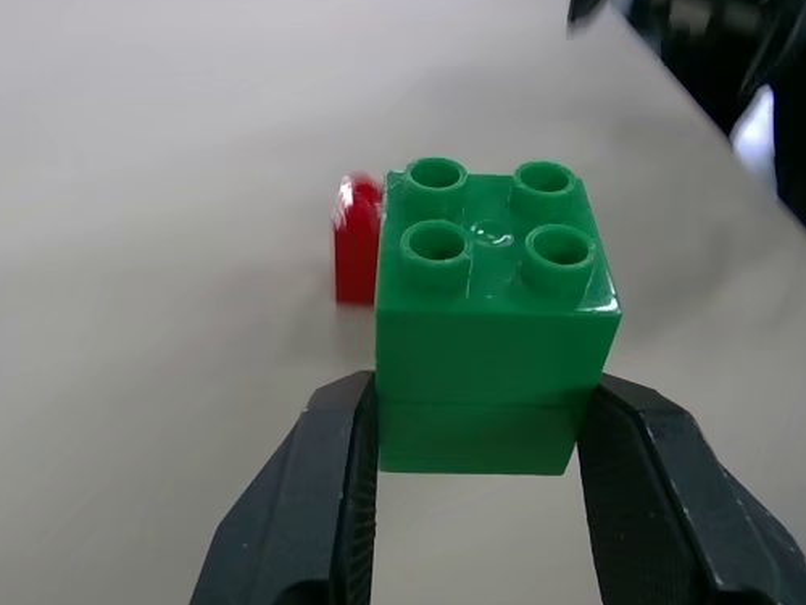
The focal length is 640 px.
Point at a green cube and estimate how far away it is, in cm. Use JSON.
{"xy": [498, 310], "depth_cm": 8.7}
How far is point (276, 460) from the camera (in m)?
0.07
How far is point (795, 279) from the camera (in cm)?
27.1
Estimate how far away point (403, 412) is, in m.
0.10
